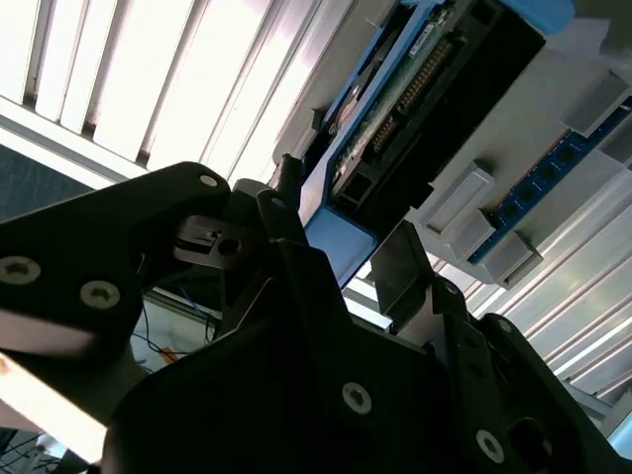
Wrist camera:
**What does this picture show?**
A black robot gripper is seen close up beside a blue-framed electronic part, with a blue circuit board in a grey holder nearby and ridged metal surfaces around them.

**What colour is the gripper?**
Black

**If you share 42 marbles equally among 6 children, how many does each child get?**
Each child gets 7 marbles.

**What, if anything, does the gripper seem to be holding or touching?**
A blue-framed electronic part

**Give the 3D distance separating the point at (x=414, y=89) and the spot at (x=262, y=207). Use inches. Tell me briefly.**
Around 2.0 inches.

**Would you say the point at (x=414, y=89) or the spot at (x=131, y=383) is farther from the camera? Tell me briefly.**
That's the point at (x=414, y=89).

